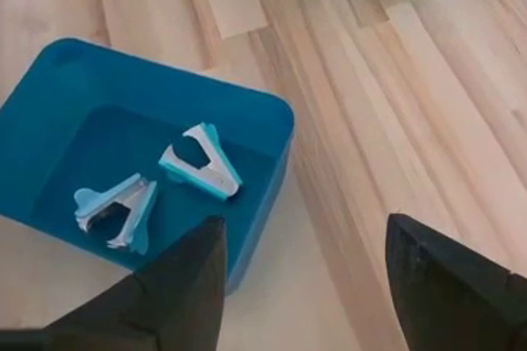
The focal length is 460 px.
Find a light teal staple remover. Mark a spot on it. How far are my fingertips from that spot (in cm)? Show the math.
Where the fingertips would meet: at (311, 233), depth: about 10.9 cm
Light teal staple remover: at (218, 179), depth: about 31.7 cm
Forward = object depth - fingertip depth = 31.7 - 10.9 = 20.8 cm
Right of the fingertips: about -4.3 cm
Down from the fingertips: about -0.1 cm
Distance = sqrt(forward^2 + right^2 + down^2) = sqrt(20.8^2 + (-4.3)^2 + (-0.1)^2) = 21.2 cm
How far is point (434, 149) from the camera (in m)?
0.328
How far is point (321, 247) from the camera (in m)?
0.306
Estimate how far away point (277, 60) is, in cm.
37.6
